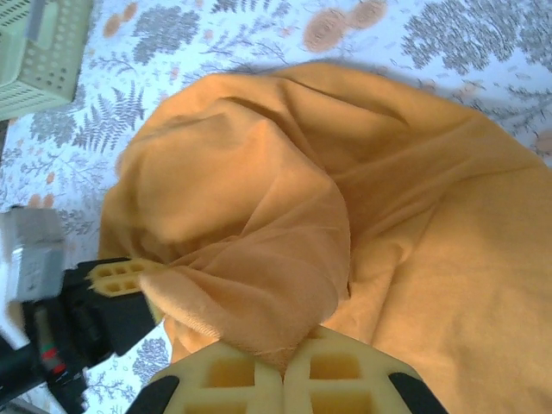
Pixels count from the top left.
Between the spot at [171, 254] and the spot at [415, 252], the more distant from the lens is the spot at [171, 254].
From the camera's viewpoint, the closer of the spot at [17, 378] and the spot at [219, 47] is the spot at [17, 378].
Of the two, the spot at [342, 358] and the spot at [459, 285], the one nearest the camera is the spot at [342, 358].
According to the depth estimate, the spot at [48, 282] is 190 mm from the camera.
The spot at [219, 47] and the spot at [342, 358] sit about 393 mm from each other.
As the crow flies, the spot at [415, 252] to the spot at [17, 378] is 257 mm.
